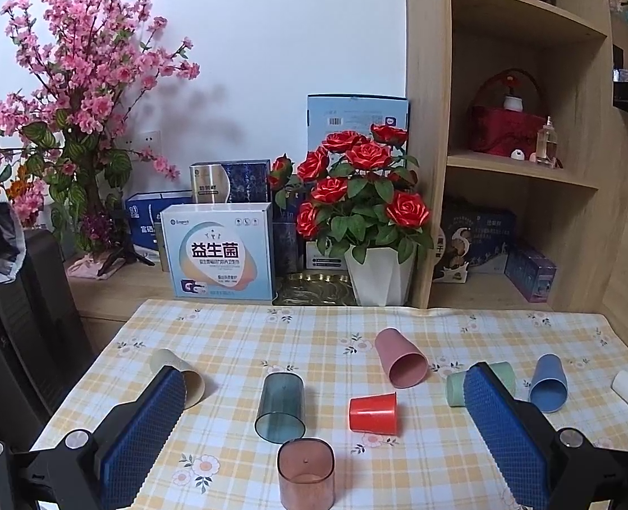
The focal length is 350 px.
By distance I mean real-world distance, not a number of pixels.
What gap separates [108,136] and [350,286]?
2.783ft

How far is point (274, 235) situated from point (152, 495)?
0.691m

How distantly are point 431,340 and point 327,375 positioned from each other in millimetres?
233

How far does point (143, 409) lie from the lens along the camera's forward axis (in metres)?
0.082

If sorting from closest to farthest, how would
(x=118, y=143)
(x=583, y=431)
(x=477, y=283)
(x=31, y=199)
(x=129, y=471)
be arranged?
(x=129, y=471) → (x=583, y=431) → (x=31, y=199) → (x=477, y=283) → (x=118, y=143)

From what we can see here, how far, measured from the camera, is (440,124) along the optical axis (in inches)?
23.06

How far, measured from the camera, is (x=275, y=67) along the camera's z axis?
890 millimetres

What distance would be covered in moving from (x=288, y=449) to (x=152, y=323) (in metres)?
0.499

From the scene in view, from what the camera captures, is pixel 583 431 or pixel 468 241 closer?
pixel 583 431

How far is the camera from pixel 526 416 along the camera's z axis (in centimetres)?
7.4

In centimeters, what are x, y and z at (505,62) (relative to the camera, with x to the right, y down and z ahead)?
(55.6, -57.2, 78.4)

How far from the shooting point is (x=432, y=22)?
22.25 inches

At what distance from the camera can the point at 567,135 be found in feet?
2.262

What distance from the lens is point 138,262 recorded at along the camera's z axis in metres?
1.067

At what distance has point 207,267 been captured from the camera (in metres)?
0.832

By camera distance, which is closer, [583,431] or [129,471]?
[129,471]

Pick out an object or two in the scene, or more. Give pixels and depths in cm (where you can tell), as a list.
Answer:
- teal cup (280,408): 41.9 cm
- translucent brown cup (306,478): 31.2 cm
- black chair (17,321)
- pink blossom plant (84,108): 70.5 cm

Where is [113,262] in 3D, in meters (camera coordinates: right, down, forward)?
(-0.668, 0.021, 1.011)
